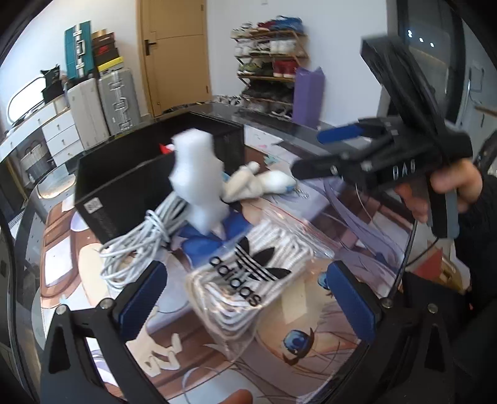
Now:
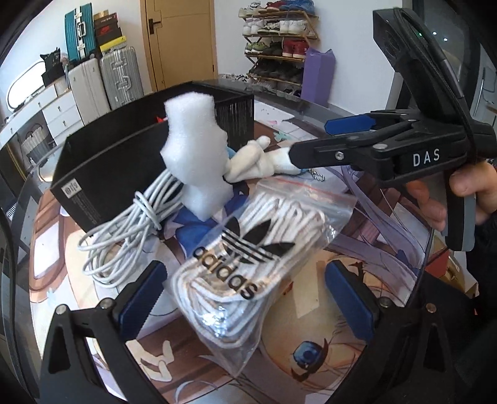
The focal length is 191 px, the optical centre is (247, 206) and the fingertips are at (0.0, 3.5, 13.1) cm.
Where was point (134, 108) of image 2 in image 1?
[141, 137]
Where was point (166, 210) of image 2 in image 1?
[173, 225]
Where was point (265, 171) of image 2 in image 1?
[255, 192]
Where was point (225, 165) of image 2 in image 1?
[221, 187]
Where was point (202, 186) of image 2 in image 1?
[204, 206]
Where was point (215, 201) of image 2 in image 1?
[214, 218]
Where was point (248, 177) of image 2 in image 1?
[241, 198]
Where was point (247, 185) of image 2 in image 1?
[240, 204]
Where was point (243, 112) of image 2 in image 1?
[235, 141]
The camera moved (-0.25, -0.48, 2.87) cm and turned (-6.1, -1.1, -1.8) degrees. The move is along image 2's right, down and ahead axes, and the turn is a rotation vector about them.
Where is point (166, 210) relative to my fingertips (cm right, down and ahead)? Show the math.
Match in image 1: (173, 225)
Lens distortion: small
With the camera's turn undone = (173, 225) rotated by (6.1, 1.1, 1.8) degrees = (177, 202)
Parallax in x = 177 - 166 = 11 px
Pixels from centre = 177 - 247 = -70 px
Depth = (focal length * move right - pixels from centre * move ahead) / parallax = (191 * (-0.25) - (-70) * 2.87) / 11 = (-47.75 - (-200.9)) / 11 = 153.15 / 11 = 13.9 cm
Right of the camera ~ -6.3 cm
Down from the camera ~ 0.3 cm
From the fingertips = (right, down, depth) - fingertips = (-6.3, 0.3, 13.9) - (0.0, 3.5, 13.1) = (-6.3, -3.2, 0.8) cm
If I closed now, would that point be between the fingertips? no
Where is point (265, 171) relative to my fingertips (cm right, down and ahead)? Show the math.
Match in image 1: (255, 192)
Lens distortion: small
With the camera's turn undone = (255, 192) rotated by (6.1, 1.1, 1.8) degrees = (260, 172)
Parallax in x = 260 - 265 = -5 px, too small to triangulate
Estimated depth ~ 15.1 cm
Right of the camera = (x - centre x) * depth / focal length = (265 - 247) * 15.1 / 191 = 1.4 cm
Down from the camera = (y - centre y) * depth / focal length = (171 - 206) * 15.1 / 191 = -2.8 cm
From the fingertips = (right, down, depth) - fingertips = (1.4, -2.8, 15.1) - (0.0, 3.5, 13.1) = (1.4, -6.3, 2.0) cm
If I closed now, would that point be between the fingertips? no
